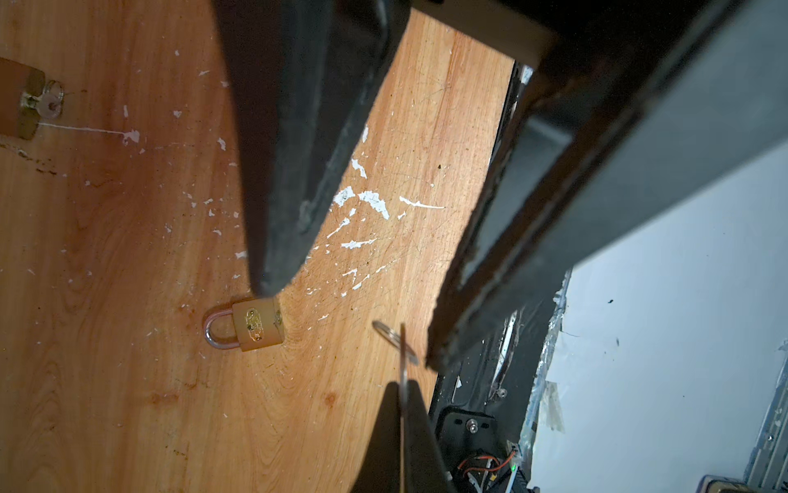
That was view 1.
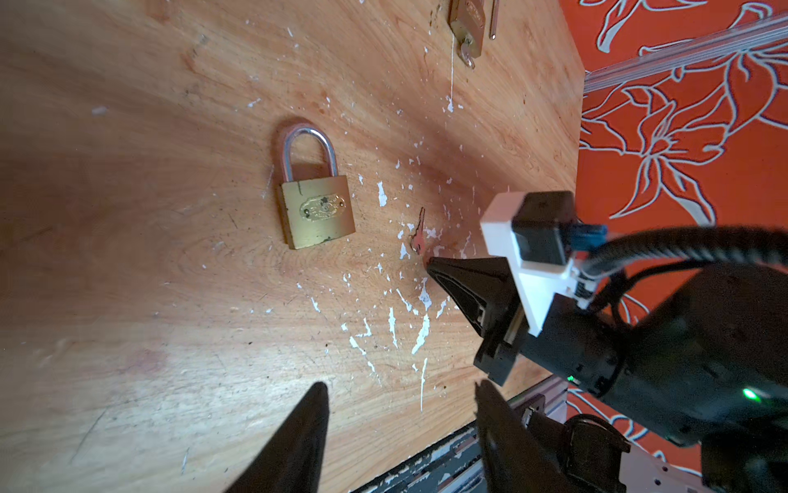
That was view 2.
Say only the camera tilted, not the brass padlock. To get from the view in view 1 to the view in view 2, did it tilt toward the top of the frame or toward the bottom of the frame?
Toward the bottom of the frame.
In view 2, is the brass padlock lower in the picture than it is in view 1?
No.
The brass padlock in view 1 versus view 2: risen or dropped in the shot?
Dropped.
